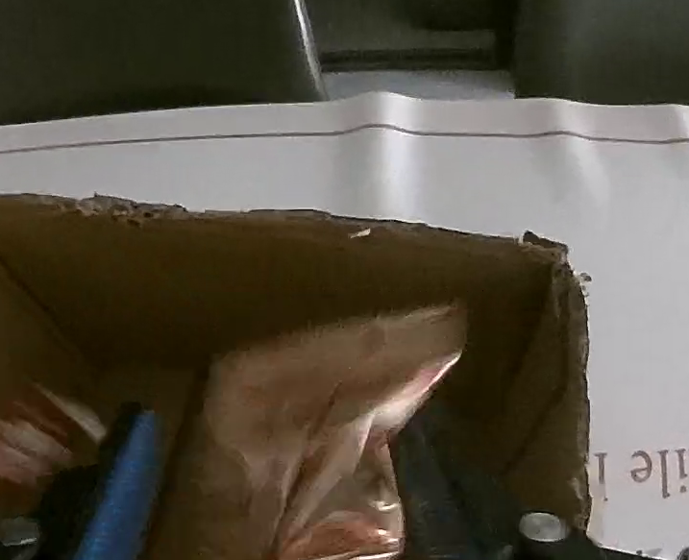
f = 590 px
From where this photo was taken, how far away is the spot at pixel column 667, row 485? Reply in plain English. From where the picture was taken, the spot at pixel column 667, row 485 is about 10.2 inches away.
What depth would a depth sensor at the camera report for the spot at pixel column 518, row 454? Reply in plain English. The spot at pixel column 518, row 454 has a depth from the camera of 7.7 inches.
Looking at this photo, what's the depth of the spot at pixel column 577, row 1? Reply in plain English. The picture puts the spot at pixel column 577, row 1 at a depth of 15.1 inches.
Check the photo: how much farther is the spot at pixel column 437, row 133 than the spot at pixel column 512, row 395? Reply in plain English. The spot at pixel column 437, row 133 is more remote from the camera than the spot at pixel column 512, row 395 by 6.6 inches.
